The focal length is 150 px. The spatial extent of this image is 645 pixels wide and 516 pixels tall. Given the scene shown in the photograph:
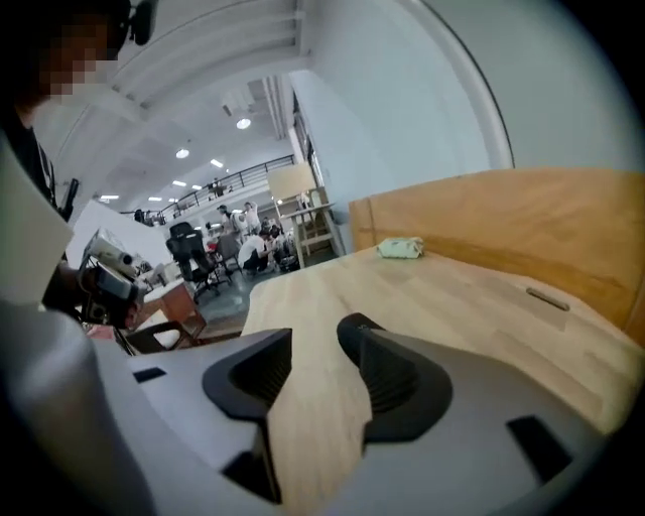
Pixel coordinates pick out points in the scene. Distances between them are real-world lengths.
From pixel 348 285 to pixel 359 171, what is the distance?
3.273ft

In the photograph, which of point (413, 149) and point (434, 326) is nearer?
point (434, 326)

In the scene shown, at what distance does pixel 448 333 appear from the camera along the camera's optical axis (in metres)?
0.200

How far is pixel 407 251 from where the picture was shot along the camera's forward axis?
19.66 inches

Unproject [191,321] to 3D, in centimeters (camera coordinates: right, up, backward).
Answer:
(-148.9, -77.9, -132.1)

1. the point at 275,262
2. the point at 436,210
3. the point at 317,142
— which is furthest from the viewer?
the point at 275,262

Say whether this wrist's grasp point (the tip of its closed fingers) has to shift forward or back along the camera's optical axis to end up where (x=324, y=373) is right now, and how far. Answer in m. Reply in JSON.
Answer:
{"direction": "forward", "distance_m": 0.102}

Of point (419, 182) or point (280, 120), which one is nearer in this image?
point (419, 182)

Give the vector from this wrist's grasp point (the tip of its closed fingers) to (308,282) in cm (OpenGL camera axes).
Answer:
(-4.4, -5.5, -45.2)

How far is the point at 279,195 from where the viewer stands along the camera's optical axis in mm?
3006

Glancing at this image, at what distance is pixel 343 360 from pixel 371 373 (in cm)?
18.2

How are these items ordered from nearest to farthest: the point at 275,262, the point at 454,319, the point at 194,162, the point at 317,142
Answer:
1. the point at 454,319
2. the point at 317,142
3. the point at 275,262
4. the point at 194,162

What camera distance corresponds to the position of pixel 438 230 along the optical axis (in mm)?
485

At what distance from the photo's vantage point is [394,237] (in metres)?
0.791

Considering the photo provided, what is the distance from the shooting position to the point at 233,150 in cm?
404.1

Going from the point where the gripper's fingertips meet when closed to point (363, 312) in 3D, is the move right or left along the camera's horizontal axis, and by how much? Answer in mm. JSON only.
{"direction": "right", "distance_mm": 100}

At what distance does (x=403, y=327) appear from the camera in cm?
25.2

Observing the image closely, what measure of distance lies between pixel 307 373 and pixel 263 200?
18.243ft

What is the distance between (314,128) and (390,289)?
233.8 centimetres

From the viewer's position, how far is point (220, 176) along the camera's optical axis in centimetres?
436.9

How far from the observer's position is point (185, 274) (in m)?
1.559

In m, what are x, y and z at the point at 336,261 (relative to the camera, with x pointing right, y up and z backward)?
(0.063, -0.035, -0.687)

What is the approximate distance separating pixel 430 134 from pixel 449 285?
540mm

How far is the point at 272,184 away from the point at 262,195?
90.18 inches

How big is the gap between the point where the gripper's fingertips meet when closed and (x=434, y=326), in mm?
260

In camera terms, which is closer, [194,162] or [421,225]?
[421,225]

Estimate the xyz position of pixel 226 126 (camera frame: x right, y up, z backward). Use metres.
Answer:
(-3.028, 4.016, -3.423)
